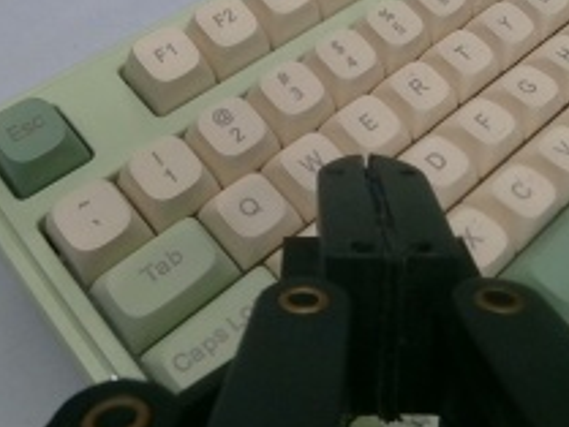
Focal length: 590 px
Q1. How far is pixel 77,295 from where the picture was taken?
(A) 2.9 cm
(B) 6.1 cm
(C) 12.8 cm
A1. C

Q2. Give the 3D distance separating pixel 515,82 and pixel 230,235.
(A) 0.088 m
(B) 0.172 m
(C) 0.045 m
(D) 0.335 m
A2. A

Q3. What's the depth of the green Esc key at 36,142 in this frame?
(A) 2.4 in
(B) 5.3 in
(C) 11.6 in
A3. B

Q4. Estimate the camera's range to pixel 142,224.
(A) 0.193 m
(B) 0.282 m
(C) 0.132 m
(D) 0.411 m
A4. C

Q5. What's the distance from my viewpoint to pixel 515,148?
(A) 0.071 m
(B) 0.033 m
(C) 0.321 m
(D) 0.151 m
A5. D

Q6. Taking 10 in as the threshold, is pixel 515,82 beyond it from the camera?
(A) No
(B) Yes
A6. A

